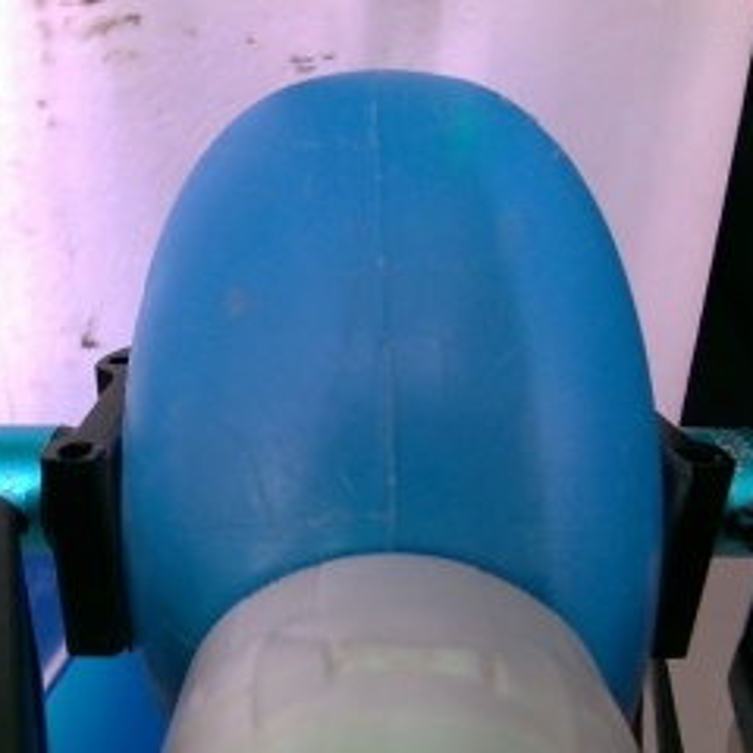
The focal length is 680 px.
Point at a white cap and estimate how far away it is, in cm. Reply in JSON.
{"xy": [390, 651], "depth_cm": 5.4}
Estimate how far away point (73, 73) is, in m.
0.257
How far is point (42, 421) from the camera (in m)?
0.308
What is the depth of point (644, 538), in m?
0.074
